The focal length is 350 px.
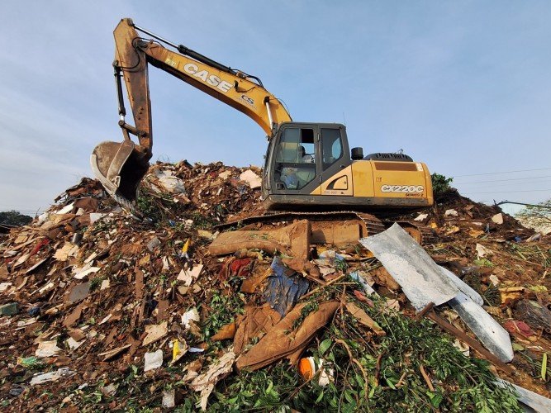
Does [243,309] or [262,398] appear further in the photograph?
[243,309]

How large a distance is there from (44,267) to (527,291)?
8.24 meters

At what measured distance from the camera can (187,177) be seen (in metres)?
11.5

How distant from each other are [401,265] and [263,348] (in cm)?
214

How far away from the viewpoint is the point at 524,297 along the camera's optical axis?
4831 mm

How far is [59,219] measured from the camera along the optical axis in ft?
26.7

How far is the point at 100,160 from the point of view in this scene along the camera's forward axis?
20.4 feet

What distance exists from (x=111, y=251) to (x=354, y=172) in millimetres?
4674

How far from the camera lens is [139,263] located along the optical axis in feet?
19.3

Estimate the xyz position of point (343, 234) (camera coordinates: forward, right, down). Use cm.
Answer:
(609, 114, 48)

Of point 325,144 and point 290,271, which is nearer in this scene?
point 290,271

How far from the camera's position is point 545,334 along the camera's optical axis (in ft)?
14.5

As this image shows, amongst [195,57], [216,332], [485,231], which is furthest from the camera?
[485,231]

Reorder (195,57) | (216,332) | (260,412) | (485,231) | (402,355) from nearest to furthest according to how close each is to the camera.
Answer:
(260,412)
(402,355)
(216,332)
(195,57)
(485,231)

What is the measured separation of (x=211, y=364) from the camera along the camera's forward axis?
396 cm

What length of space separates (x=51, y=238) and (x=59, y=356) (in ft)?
12.8

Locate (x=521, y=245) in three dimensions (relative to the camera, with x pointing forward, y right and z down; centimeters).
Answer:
(660, 441, 70)

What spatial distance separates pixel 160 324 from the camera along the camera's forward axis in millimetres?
4716

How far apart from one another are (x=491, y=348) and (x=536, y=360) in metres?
0.50

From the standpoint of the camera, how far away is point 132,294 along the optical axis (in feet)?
17.6

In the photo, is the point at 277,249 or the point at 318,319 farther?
the point at 277,249

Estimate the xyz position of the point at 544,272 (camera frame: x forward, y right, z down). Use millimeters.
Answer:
(5501, 4007, 992)

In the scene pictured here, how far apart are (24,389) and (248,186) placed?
7930mm
